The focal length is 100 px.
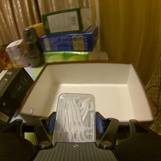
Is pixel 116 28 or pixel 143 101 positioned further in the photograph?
pixel 116 28

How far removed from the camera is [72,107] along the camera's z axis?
127mm

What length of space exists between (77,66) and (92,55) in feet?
0.561

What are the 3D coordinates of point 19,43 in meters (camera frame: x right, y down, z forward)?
(-0.373, -0.236, 0.533)

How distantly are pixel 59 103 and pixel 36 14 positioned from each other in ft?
5.275

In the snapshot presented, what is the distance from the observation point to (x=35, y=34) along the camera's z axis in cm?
49.4

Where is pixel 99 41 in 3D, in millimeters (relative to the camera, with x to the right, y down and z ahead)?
(129, -258, 650)

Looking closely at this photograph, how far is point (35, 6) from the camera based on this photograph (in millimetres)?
1146

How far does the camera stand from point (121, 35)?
60.2 cm

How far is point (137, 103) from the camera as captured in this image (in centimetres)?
29.3

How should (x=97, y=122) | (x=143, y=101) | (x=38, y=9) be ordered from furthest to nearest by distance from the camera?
(x=38, y=9)
(x=143, y=101)
(x=97, y=122)

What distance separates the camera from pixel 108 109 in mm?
342

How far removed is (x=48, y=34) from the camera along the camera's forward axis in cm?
48.3

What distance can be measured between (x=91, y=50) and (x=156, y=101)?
0.568 m

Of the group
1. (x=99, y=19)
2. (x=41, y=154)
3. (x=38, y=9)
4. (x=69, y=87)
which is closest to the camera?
(x=41, y=154)

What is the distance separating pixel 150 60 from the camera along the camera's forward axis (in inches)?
26.61

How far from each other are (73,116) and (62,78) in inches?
13.28

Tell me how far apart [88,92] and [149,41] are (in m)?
0.596

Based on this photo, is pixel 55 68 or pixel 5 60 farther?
pixel 5 60

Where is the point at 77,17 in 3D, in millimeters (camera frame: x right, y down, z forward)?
(-10, -275, 395)

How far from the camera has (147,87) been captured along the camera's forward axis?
71.0 cm

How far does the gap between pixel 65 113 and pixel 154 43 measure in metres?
0.792

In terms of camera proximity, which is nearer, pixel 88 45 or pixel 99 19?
pixel 88 45
